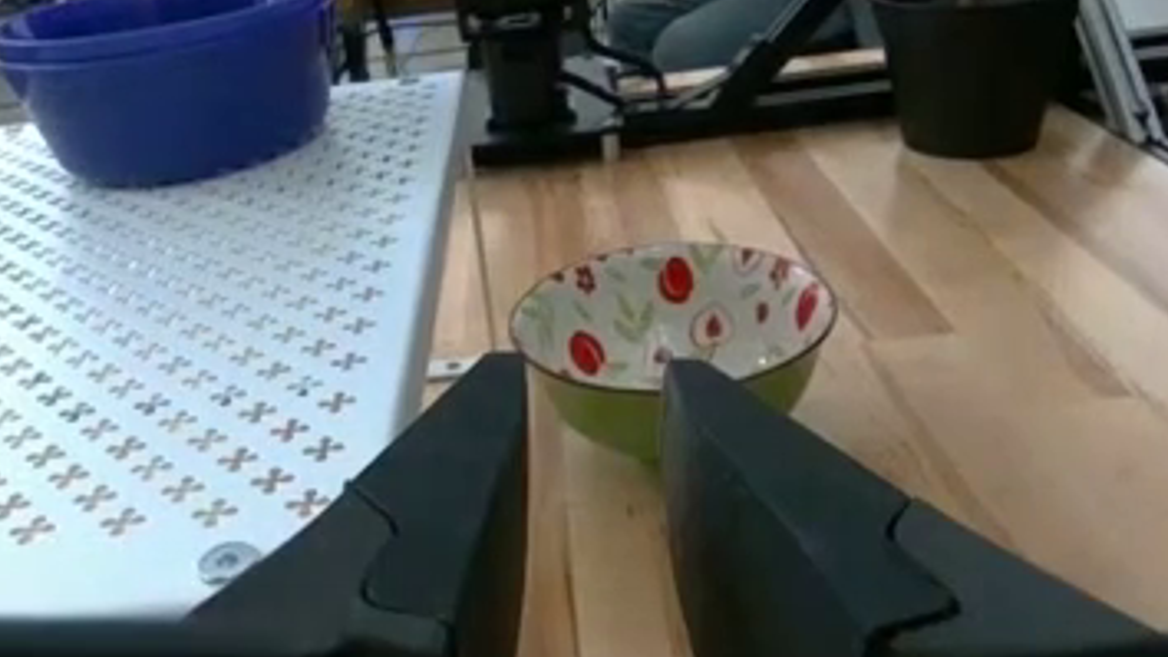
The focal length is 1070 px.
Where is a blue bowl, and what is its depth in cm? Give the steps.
Location: (173, 113)
Edge pixels: (39, 126), (329, 61)
Size in pixels = √((329 - 39)² + (126 - 61)²) = 297 px
Actual size ≈ 10.7 cm
Distance from the camera = focal length × actual size / size in pixels = 1070 × 10.7 / 297 = 38.5 cm
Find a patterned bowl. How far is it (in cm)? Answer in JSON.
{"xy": [717, 302], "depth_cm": 41.8}
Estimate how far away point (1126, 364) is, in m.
0.398
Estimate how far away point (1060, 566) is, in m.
0.311
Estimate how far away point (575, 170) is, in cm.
67.4
